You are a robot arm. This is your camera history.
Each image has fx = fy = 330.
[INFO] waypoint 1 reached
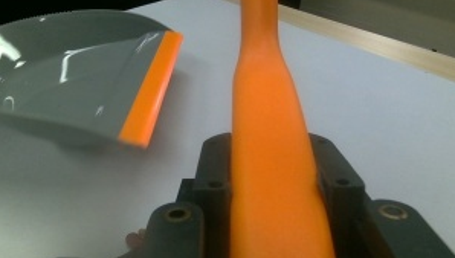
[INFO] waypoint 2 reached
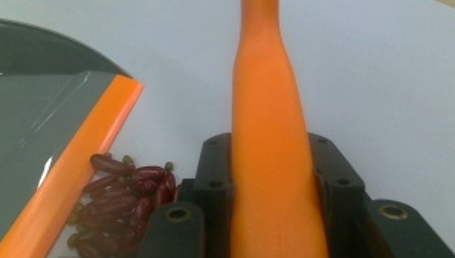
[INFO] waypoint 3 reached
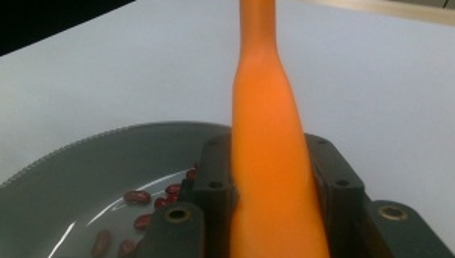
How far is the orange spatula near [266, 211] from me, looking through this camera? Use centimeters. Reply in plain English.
I'd say 8.0 centimetres.
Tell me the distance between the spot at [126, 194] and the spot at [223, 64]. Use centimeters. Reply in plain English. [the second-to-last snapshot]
Roughly 11.0 centimetres in a straight line.
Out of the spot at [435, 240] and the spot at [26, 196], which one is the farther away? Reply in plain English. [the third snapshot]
That would be the spot at [26, 196].
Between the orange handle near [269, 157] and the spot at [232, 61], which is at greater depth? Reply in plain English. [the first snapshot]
That would be the spot at [232, 61].
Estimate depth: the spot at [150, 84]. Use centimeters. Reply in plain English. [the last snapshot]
The spot at [150, 84] sits about 29.3 centimetres away.
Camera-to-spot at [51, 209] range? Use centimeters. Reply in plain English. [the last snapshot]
17.4 centimetres.
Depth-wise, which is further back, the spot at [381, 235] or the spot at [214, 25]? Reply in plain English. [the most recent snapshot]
Looks like the spot at [214, 25].
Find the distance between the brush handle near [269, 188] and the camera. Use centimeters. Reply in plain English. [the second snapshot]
The camera is 8.4 centimetres from the brush handle near [269, 188].
